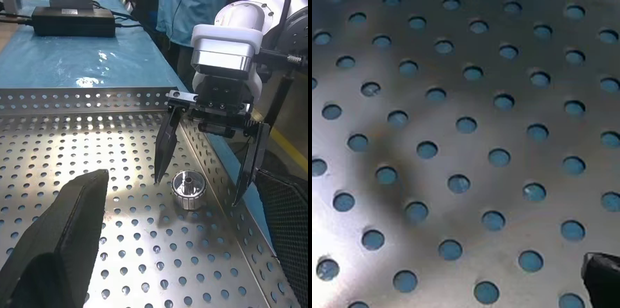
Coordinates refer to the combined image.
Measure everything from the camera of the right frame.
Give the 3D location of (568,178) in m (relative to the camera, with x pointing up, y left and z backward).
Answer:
(-0.007, -0.028, -0.162)

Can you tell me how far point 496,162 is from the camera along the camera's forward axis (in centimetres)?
16.3

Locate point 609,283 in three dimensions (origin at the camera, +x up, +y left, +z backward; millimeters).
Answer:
(-23, -24, -100)

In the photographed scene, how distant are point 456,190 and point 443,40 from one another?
0.192ft

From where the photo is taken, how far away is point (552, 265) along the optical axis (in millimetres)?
146

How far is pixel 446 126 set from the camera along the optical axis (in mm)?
168

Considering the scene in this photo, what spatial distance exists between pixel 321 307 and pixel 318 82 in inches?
2.96

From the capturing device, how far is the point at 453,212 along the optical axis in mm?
151

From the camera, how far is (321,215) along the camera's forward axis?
0.478 feet

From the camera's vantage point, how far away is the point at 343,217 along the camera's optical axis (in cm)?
14.6

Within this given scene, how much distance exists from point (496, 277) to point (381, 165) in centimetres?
4.6

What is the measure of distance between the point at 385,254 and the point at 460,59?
0.242 ft

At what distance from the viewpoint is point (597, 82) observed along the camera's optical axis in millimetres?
184

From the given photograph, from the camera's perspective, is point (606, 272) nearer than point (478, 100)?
Yes

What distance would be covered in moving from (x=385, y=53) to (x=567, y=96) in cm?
5.9

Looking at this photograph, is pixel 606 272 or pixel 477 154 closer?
pixel 606 272

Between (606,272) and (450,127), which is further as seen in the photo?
(450,127)

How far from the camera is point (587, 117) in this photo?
0.18m

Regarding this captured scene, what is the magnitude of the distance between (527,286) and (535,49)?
0.08 metres

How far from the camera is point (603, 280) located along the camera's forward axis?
0.10 m

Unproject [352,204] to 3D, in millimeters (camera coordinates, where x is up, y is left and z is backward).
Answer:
(-14, 31, -149)
